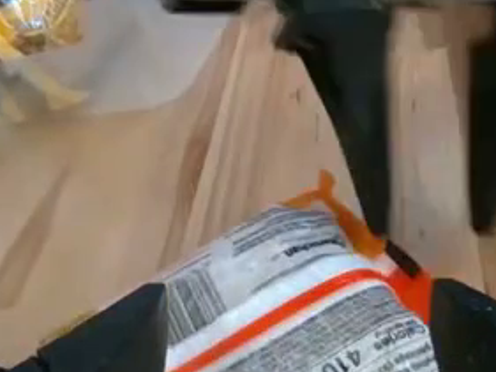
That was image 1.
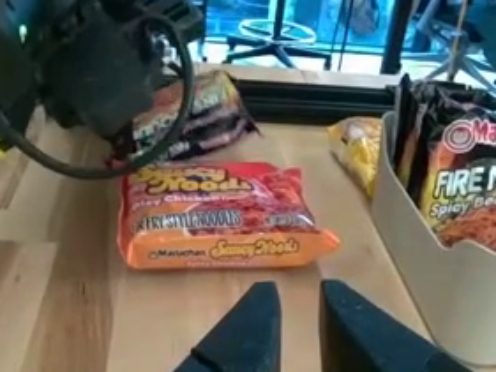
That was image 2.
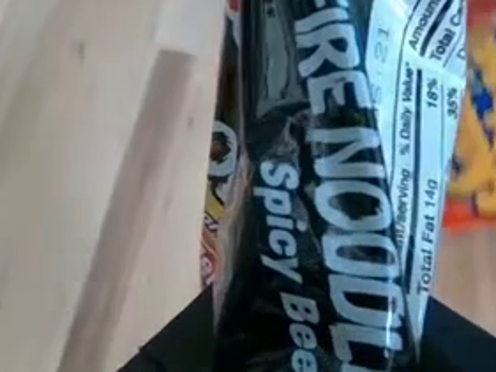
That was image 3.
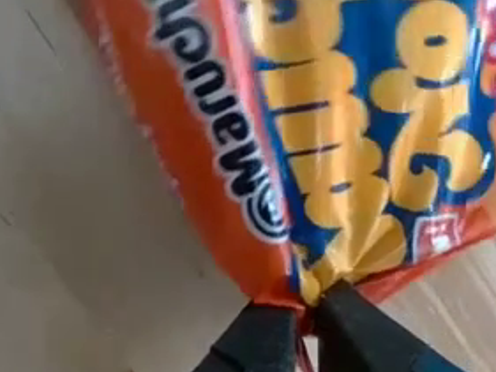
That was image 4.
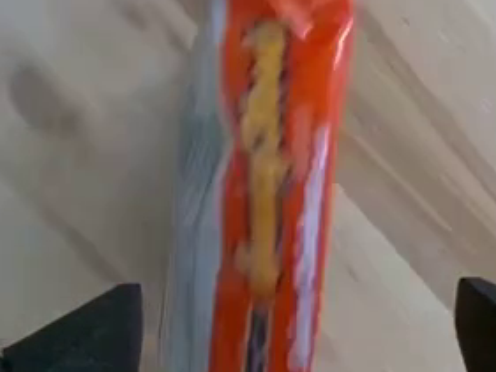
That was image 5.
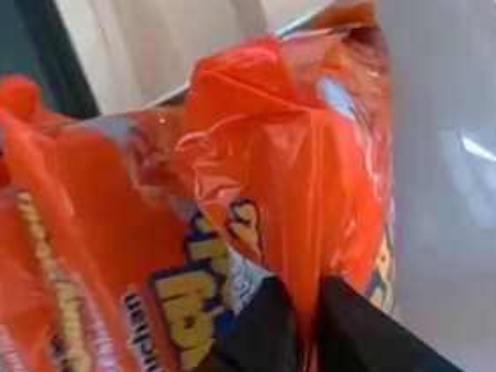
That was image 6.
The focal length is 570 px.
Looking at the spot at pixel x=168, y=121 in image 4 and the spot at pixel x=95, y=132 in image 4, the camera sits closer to the spot at pixel x=168, y=121 in image 4.
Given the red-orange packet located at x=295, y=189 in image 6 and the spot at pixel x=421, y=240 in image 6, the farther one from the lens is the spot at pixel x=421, y=240 in image 6.
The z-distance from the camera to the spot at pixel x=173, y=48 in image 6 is 253 millimetres.
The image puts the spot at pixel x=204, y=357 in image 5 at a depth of 135 millimetres.
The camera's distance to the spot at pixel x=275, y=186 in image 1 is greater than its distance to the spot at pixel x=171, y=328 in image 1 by 91 millimetres.
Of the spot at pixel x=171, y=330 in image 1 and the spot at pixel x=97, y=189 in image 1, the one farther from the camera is the spot at pixel x=97, y=189 in image 1.
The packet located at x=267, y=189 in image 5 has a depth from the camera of 121 millimetres.
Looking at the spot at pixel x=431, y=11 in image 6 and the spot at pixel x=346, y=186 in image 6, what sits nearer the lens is the spot at pixel x=346, y=186 in image 6.
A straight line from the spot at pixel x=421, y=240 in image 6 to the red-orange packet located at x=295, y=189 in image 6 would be 157 millimetres long.
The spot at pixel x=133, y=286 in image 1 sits 269 millimetres from the camera.
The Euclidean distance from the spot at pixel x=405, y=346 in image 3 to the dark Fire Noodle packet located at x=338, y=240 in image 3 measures 15 millimetres.
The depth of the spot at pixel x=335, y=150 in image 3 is 71 millimetres.
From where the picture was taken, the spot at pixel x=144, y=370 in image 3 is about 69 millimetres away.
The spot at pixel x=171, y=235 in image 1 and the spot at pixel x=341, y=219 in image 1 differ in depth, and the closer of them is the spot at pixel x=341, y=219 in image 1.
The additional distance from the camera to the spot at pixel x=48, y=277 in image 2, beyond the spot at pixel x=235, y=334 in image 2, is 279 millimetres.
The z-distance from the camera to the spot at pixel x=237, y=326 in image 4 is 82 millimetres.
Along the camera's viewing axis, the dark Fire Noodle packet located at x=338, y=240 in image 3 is 70 millimetres out.
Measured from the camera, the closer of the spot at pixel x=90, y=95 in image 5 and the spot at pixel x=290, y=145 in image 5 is the spot at pixel x=290, y=145 in image 5.
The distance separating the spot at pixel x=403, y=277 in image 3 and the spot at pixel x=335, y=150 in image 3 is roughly 20 millimetres.
